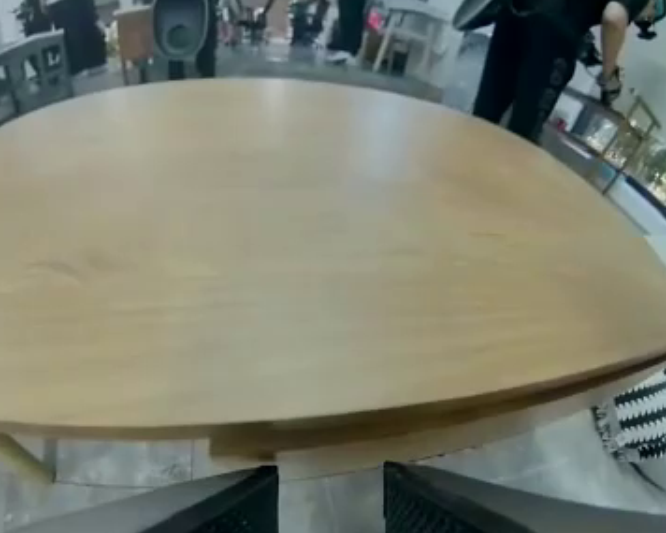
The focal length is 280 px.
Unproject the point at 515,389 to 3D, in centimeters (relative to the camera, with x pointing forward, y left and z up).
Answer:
(7.8, -6.1, -3.8)

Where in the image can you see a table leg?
(21, 453)

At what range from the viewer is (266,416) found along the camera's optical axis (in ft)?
0.20

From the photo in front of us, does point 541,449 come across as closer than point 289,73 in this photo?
Yes

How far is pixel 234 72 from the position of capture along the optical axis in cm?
204.7

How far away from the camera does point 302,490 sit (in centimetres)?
36.6

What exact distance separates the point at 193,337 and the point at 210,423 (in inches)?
1.02

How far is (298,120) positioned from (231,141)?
0.257ft

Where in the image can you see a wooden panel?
[337,449]

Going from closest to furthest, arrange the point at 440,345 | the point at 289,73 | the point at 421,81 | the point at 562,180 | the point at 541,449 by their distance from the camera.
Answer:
the point at 440,345, the point at 562,180, the point at 541,449, the point at 289,73, the point at 421,81

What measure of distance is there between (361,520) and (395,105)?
63.3 cm

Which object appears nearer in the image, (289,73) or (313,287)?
(313,287)

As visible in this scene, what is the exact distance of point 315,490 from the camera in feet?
1.21

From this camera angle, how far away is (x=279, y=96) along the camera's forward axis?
31.6 centimetres

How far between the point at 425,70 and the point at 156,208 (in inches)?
134.01

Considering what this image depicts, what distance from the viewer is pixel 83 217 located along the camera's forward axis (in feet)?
0.36

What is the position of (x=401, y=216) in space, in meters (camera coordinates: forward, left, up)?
(0.140, -0.033, 0.025)

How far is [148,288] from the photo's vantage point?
0.08 m

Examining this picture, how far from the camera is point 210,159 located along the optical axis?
160 mm
